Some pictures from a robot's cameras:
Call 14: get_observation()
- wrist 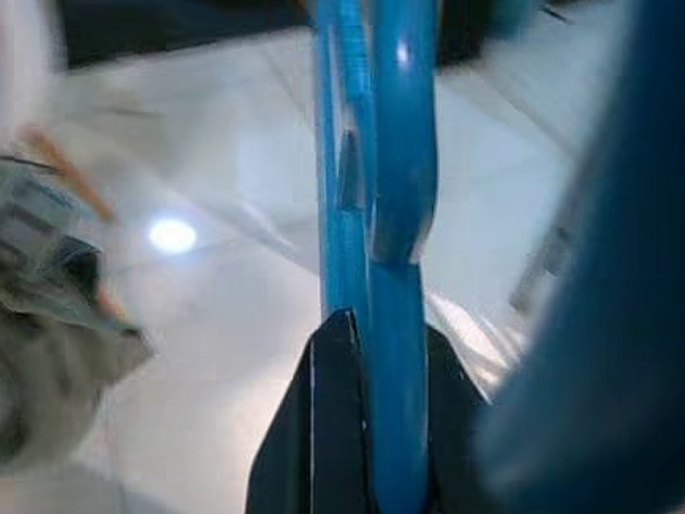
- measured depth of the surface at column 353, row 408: 78 mm.
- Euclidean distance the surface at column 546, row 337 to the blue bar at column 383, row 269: 19 mm.
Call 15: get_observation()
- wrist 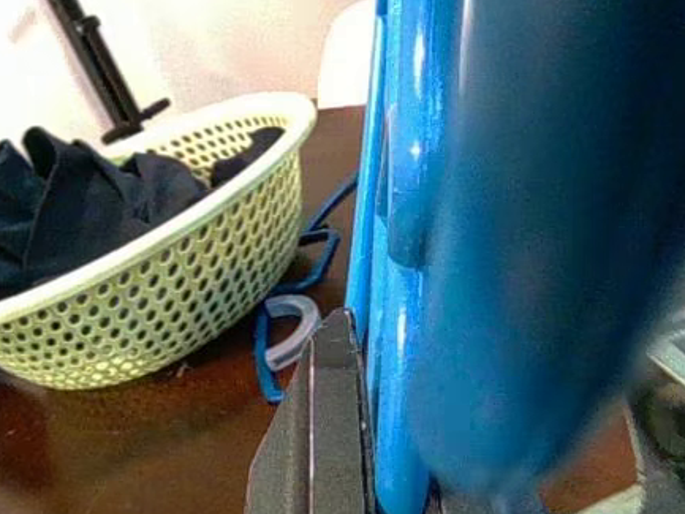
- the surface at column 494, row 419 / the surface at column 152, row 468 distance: 280 mm.
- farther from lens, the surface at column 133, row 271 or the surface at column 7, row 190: The surface at column 7, row 190.
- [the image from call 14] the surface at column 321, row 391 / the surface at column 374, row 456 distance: 12 mm.
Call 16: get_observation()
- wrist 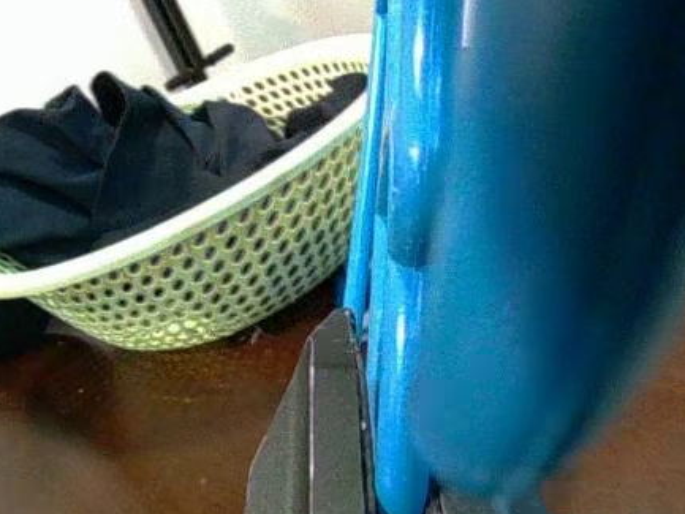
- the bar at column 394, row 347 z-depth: 65 mm.
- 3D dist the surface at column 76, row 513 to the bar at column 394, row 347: 276 mm.
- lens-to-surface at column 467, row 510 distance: 66 mm.
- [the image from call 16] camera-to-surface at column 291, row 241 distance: 326 mm.
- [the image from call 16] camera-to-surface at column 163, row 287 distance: 303 mm.
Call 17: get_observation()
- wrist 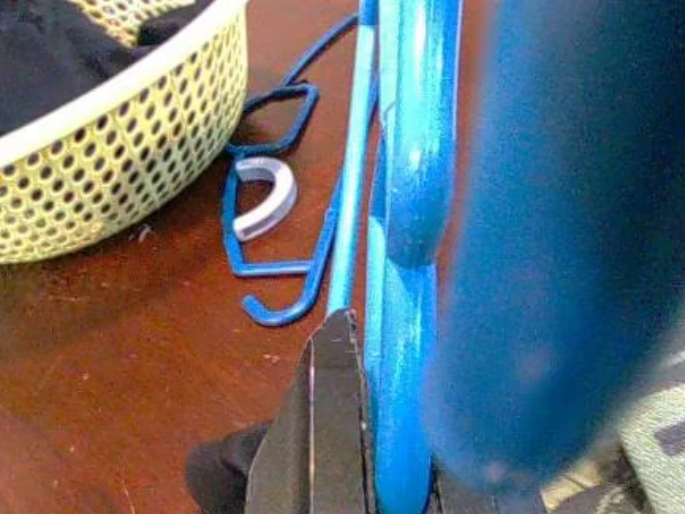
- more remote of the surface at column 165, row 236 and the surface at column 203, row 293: The surface at column 165, row 236.
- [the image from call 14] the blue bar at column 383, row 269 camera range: 72 mm.
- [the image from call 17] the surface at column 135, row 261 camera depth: 335 mm.
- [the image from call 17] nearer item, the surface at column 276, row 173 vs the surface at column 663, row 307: The surface at column 663, row 307.
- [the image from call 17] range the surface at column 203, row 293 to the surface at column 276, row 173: 86 mm.
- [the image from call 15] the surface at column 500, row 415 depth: 62 mm.
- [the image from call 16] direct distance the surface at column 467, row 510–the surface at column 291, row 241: 265 mm.
